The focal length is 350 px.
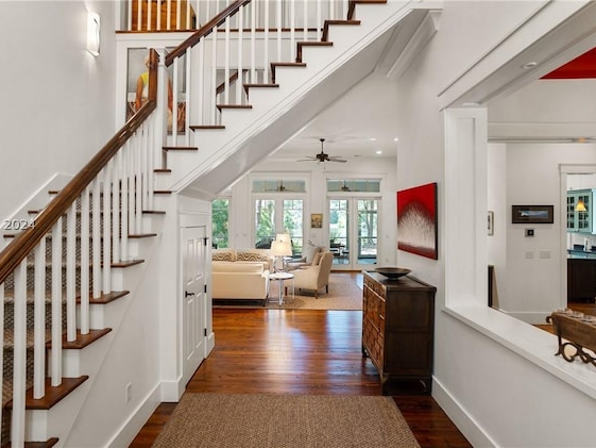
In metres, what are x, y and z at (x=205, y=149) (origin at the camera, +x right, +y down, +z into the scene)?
(-0.76, -0.61, 2.87)

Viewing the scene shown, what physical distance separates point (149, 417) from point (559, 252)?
5496 millimetres

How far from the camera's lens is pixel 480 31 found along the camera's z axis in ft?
7.31

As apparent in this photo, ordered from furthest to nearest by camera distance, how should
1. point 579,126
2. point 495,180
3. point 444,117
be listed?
point 495,180
point 579,126
point 444,117

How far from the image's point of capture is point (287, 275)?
646cm

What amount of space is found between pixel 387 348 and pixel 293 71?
242cm

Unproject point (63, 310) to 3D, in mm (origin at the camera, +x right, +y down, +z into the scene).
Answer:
(-1428, 522, 2081)

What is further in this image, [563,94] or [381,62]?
[563,94]

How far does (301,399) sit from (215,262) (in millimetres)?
3938

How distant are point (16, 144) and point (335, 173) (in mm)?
8586

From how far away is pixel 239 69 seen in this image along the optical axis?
2928 millimetres

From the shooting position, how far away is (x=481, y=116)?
9.09 ft

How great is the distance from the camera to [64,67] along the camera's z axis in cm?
318

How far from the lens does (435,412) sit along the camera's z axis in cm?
279

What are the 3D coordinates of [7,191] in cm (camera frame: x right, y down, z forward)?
(-217, -25, 255)

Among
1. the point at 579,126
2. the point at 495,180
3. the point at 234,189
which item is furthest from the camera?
the point at 234,189

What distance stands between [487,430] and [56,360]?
2.48 meters

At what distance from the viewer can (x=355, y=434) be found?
2.47m

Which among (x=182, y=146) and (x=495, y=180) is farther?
(x=495, y=180)

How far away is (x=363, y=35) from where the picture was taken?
9.32 feet

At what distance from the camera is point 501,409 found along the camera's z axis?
2.10 metres

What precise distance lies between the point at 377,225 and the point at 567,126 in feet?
21.3
